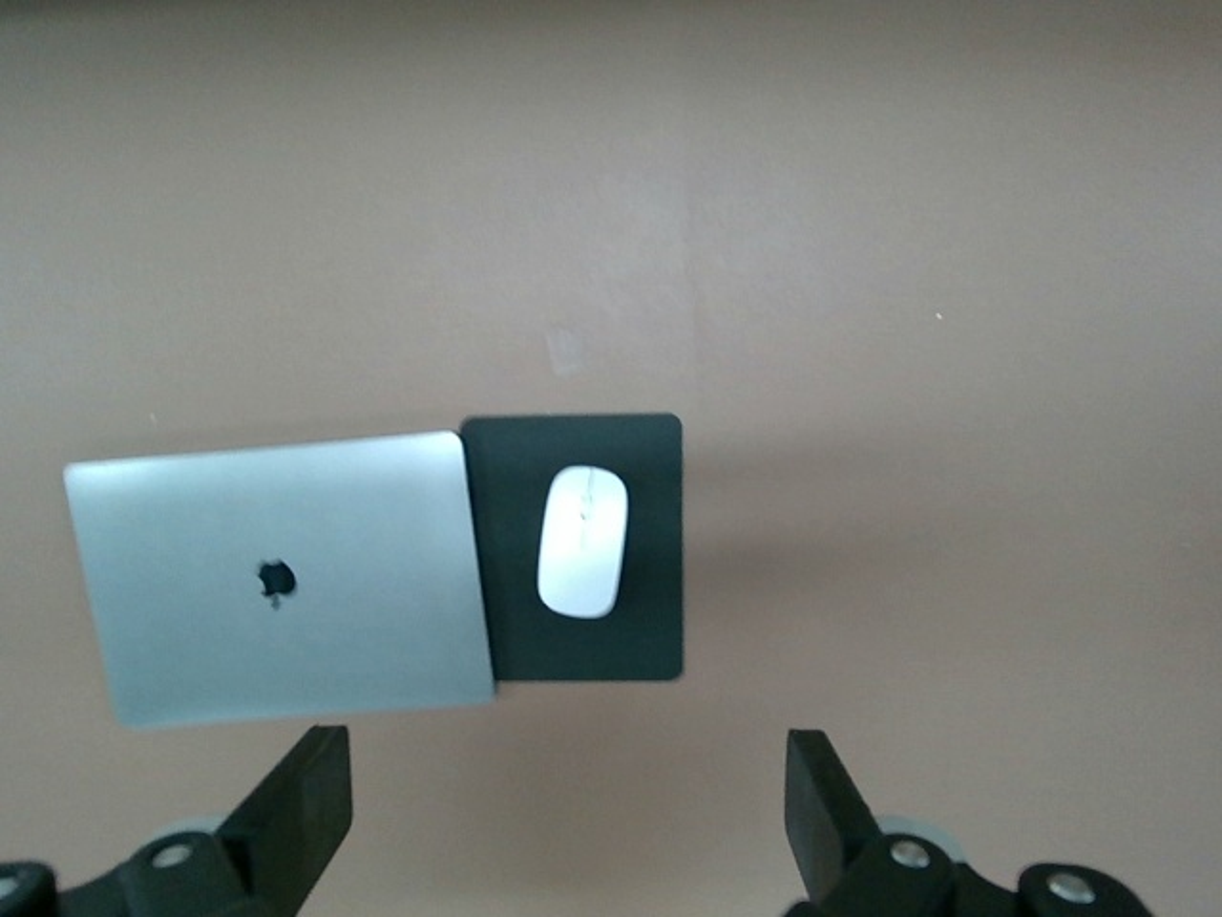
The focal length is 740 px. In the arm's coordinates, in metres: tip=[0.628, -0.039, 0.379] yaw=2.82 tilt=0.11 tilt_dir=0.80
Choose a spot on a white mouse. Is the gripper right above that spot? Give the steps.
White mouse: at (587, 497)
Going straight down, the gripper lands at: (627, 454)
Gap right in the picture ≈ -0.030 m
Gap up in the picture ≈ -0.030 m
Picture right, in the arm's axes = (cos(yaw), sin(yaw)) = (cos(2.82), sin(2.82)) = (-0.949, 0.316)
Picture up, in the arm's axes = (-sin(yaw), cos(yaw)) = (-0.316, -0.949)
Move = gap right × picture right + gap up × picture up = -0.030 × (-0.949, 0.316) + (-0.030) × (-0.316, -0.949) = (0.038, 0.019) m
Target = tip + move = (0.628, -0.039) + (0.038, 0.019) = (0.666, -0.020) m
Length of the move = √(0.038² + 0.019²) = 0.042 m
Lined up (within 0.02 m)? 0.042 ≥ 0.02, so no
